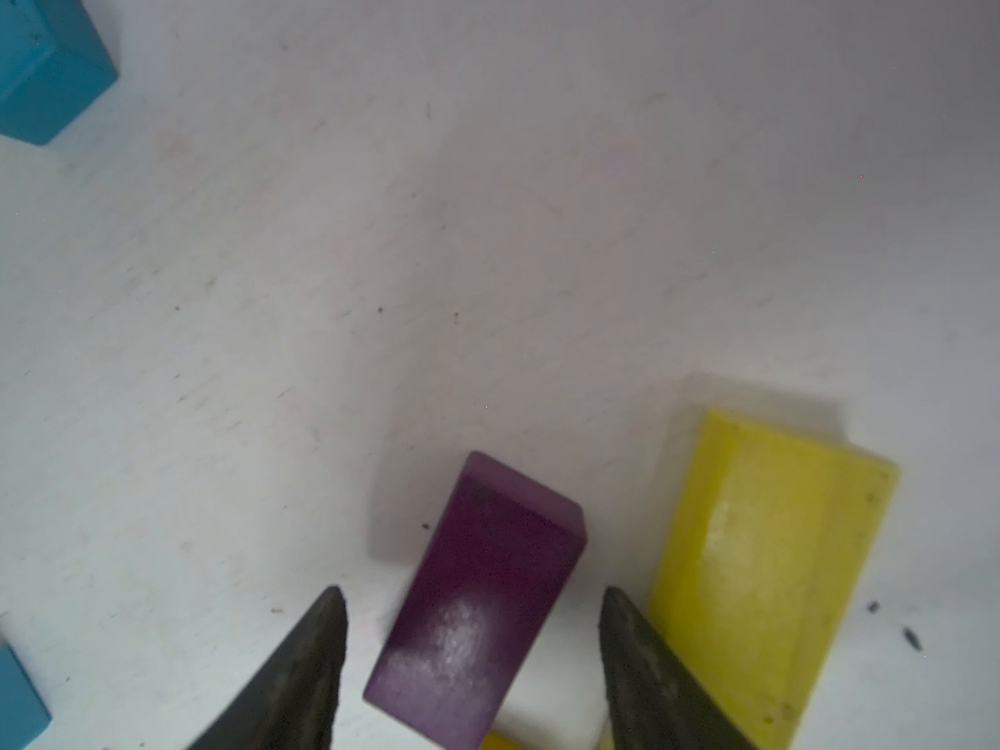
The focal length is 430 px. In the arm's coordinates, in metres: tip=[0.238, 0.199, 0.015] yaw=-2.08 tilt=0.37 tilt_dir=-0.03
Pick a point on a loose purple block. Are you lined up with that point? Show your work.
Loose purple block: at (484, 556)
Where the gripper would land: (466, 610)
Gap right in the image: about 0.004 m
Gap up in the image: about 0.016 m
Image right, in the arm's axes = (cos(yaw), sin(yaw)) = (cos(-2.08), sin(-2.08)) = (-0.487, -0.873)
Image up, in the arm's axes = (-sin(yaw), cos(yaw)) = (0.873, -0.487)
Move = gap right * image right + gap up * image up = 0.004 * (-0.487, -0.873) + 0.016 * (0.873, -0.487) = (0.012, -0.011) m
Goal = tip + move = (0.238, 0.199) + (0.012, -0.011) = (0.250, 0.188) m
Length of the move = sqrt(0.012^2 + (-0.011)^2) = 0.016 m
Lined up (within 0.02 m)? 0.016 < 0.02, so yes
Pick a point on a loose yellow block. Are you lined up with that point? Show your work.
Loose yellow block: at (774, 569)
Where the gripper would land: (466, 610)
Gap right in the image: about 0.058 m
Gap up in the image: about 0.019 m
Image right, in the arm's axes = (cos(yaw), sin(yaw)) = (cos(-2.08), sin(-2.08)) = (-0.487, -0.873)
Image up, in the arm's axes = (-sin(yaw), cos(yaw)) = (0.873, -0.487)
Move = gap right * image right + gap up * image up = 0.058 * (-0.487, -0.873) + 0.019 * (0.873, -0.487) = (-0.012, -0.060) m
Goal = tip + move = (0.238, 0.199) + (-0.012, -0.060) = (0.226, 0.139) m
Length of the move = sqrt((-0.012)^2 + (-0.060)^2) = 0.061 m
Lined up (within 0.02 m)? 0.061 >= 0.02, so no
